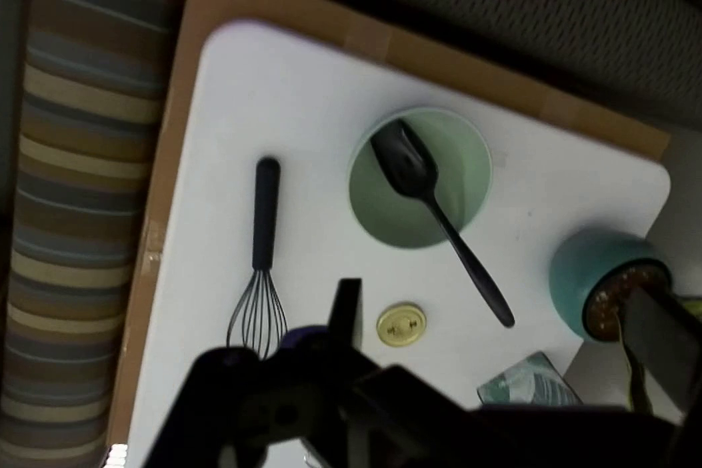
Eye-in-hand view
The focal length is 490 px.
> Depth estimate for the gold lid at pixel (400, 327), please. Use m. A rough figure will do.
approximately 0.64 meters
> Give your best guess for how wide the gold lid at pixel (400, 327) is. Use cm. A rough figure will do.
approximately 7 centimeters
